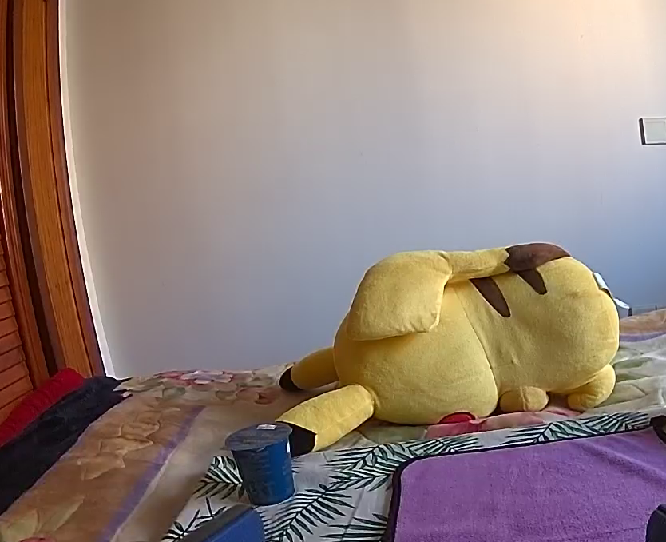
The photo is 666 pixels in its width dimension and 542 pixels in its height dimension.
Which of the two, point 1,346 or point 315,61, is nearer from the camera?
point 1,346

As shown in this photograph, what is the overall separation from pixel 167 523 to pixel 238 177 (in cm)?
135.6

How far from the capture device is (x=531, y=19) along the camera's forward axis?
1596 millimetres

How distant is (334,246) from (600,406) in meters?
1.15

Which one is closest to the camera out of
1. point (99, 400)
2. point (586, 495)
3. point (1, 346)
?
point (586, 495)

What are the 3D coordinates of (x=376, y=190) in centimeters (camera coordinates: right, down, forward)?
(12.2, -23.5, 173.2)

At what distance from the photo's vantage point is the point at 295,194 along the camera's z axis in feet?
5.82

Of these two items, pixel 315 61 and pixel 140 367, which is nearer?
pixel 315 61

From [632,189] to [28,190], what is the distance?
1.55m

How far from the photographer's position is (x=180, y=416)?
837 millimetres

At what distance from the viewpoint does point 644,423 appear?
1.842ft

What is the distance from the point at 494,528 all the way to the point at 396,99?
1.45 meters

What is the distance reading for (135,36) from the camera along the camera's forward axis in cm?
180.0

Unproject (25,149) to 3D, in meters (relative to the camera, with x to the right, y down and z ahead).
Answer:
(-0.522, -0.218, 0.894)

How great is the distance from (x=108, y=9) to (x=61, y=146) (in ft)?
1.58

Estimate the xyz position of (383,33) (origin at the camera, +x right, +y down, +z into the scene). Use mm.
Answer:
(120, -708, 1675)

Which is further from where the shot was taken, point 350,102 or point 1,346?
point 350,102

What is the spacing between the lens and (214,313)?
6.122 ft

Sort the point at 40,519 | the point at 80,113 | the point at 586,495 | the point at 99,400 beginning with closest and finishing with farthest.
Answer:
the point at 586,495 → the point at 40,519 → the point at 99,400 → the point at 80,113

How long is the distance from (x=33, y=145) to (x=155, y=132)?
1.328ft

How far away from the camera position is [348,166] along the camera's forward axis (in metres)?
1.74

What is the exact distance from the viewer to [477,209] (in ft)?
5.54

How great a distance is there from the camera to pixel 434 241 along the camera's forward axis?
1.72 meters
